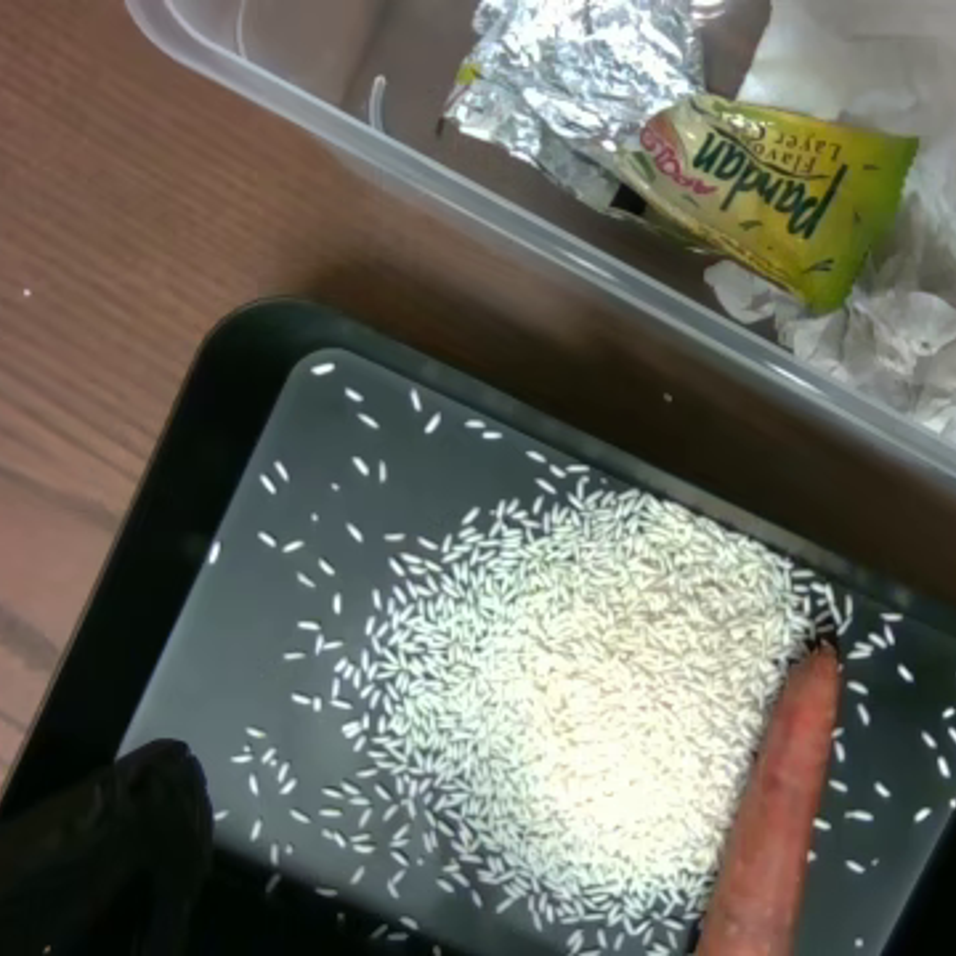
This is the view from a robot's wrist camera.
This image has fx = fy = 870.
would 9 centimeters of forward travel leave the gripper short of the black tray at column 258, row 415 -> Yep.
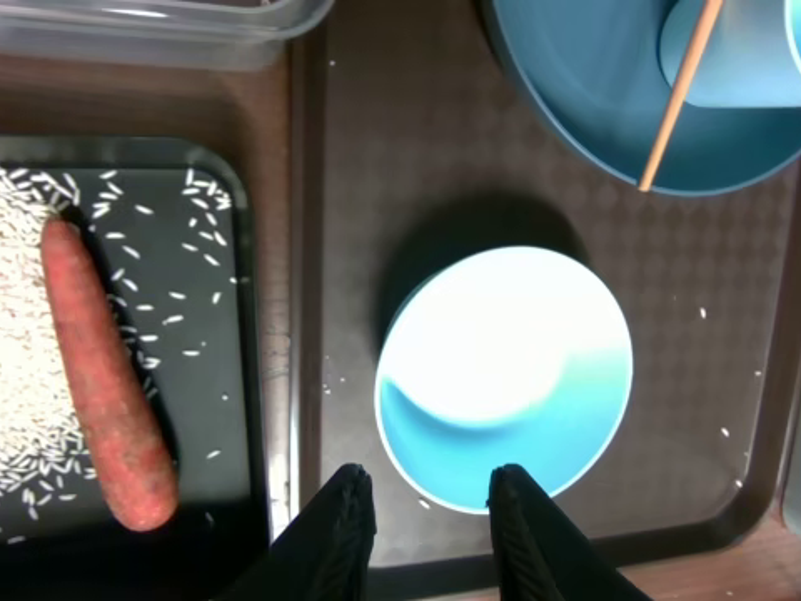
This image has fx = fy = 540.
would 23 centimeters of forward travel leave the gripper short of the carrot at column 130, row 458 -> Nope.
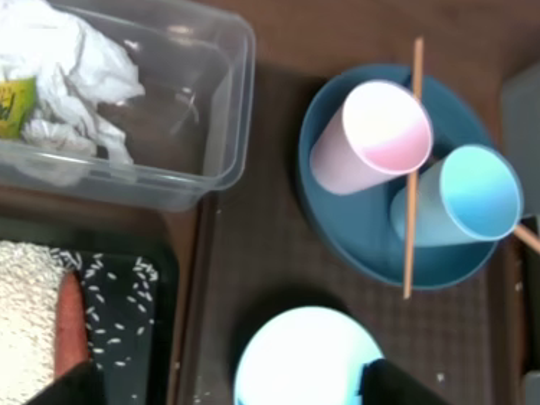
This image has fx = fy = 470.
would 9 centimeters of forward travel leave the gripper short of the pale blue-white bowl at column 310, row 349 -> Yep.
